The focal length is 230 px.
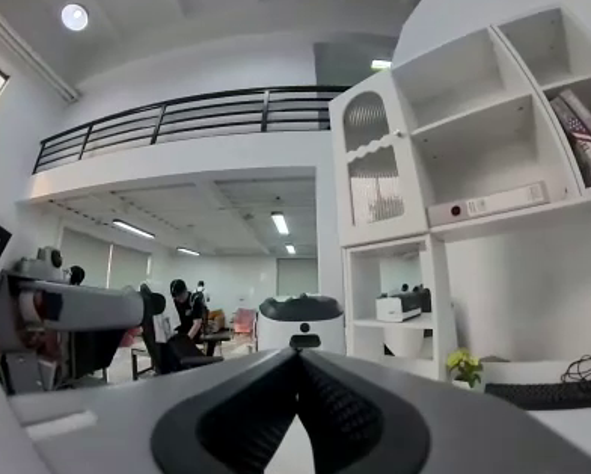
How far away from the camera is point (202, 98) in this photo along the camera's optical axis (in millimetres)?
2801

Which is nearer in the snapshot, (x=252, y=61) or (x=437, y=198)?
(x=437, y=198)

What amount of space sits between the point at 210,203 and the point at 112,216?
2.31 m

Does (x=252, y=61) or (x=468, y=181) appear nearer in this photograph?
(x=468, y=181)

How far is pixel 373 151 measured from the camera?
2.373ft

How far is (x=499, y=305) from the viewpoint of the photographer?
0.98m

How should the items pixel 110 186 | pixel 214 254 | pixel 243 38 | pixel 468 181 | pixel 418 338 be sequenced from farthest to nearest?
pixel 214 254, pixel 243 38, pixel 110 186, pixel 418 338, pixel 468 181

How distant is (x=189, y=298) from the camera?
2.62 meters

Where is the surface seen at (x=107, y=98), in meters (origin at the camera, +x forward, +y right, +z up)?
(3.130, -3.466, 2.550)

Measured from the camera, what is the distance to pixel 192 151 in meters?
2.41

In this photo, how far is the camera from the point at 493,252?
41.74 inches

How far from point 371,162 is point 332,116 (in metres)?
0.32

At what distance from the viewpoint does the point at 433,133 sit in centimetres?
61.6

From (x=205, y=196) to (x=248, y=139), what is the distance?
1.28 m

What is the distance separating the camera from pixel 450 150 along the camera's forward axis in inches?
27.02

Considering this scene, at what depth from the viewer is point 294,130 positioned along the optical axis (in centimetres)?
260.0

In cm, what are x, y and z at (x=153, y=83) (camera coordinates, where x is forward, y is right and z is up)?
(306.5, -240.5, 258.3)

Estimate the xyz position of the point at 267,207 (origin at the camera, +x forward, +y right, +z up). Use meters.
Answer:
(3.893, -0.482, 0.509)

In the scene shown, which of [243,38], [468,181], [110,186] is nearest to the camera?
[468,181]

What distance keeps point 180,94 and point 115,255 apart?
4770 mm

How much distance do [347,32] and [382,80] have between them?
340.6cm

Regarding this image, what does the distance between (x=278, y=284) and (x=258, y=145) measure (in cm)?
381.2
